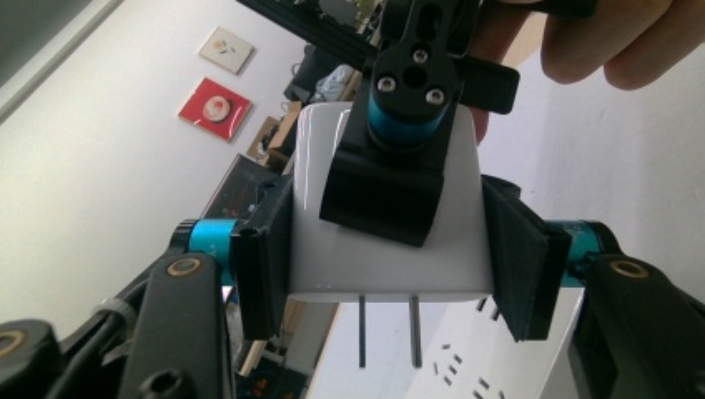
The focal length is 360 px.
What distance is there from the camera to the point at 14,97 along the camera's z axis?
9.289ft

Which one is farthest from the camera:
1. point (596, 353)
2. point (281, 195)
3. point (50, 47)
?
point (50, 47)

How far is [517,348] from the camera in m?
0.16

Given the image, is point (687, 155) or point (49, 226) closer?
point (687, 155)

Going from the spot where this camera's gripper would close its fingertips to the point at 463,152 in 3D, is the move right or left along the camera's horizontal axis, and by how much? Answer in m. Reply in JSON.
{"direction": "right", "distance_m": 0.020}

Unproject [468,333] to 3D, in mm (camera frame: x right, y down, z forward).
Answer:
(62, 73, 195)

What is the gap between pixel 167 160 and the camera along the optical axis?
10.115ft

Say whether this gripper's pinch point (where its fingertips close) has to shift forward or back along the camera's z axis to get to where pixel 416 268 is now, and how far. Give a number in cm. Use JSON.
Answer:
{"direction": "back", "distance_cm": 2.2}

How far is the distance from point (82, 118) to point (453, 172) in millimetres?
3742

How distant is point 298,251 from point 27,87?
392.3 centimetres

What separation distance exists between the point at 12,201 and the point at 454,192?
12.221 feet

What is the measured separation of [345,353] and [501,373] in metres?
0.29

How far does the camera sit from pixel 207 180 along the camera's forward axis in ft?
10.28

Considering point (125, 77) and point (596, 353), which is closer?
point (596, 353)

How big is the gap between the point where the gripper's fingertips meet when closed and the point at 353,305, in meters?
0.38

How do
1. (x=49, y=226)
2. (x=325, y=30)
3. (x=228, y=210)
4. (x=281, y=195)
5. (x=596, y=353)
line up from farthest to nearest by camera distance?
(x=49, y=226), (x=228, y=210), (x=325, y=30), (x=281, y=195), (x=596, y=353)

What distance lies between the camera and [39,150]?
285.5 cm

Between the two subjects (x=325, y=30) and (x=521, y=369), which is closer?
(x=521, y=369)

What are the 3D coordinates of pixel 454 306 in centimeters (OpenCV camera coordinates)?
(6.1, 6.5, 21.7)

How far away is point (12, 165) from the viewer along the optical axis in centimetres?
278.9

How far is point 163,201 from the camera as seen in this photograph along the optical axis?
9.861 ft

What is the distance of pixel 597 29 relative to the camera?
11.2 centimetres

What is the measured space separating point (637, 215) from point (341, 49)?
131.5cm

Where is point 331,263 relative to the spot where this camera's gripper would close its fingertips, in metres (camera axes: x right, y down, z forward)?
(-0.015, 0.014, -0.022)

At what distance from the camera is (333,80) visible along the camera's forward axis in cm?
229.4

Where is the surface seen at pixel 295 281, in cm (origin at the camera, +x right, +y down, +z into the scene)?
(-1.4, 2.0, 8.8)

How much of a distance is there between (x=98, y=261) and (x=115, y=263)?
118mm
